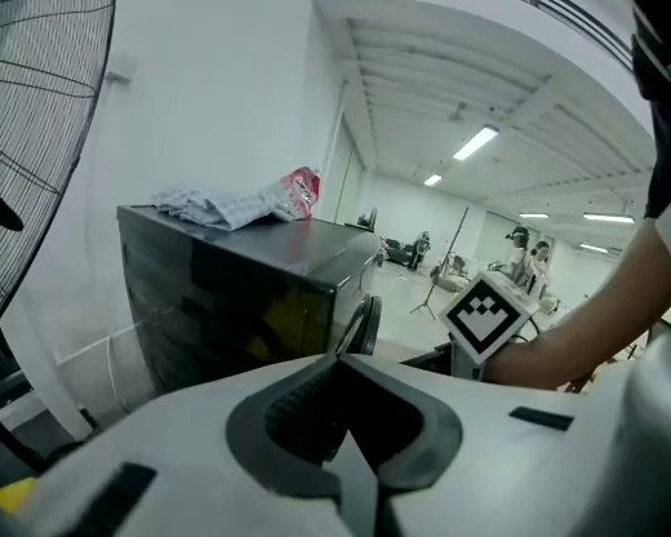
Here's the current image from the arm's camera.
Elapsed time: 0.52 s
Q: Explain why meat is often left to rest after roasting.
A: Resting lets the juices settle back through the meat, so less liquid runs out when it is carved.
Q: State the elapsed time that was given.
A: The elapsed time given is 0.52 s.
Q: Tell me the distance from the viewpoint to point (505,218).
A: Approximately 4.43 m.
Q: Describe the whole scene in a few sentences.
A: A wide-angle view shows a bright white room with ceiling lights, where a glossy black box-shaped object stands against the wall with a checked cloth and a red and white package on top. A gripper fills the bottom of the view, and a person's arm reaches in from the right beside a white block with a black and white pixelated marker. Farther back there are people, a thin stand and assorted equipment, and part of a wire fan guard shows at the upper left.
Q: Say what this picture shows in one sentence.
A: A gripper's view of a white workspace with a dark, shiny box-shaped object holding a cloth and a package, a person's arm on the right, and people in the background.
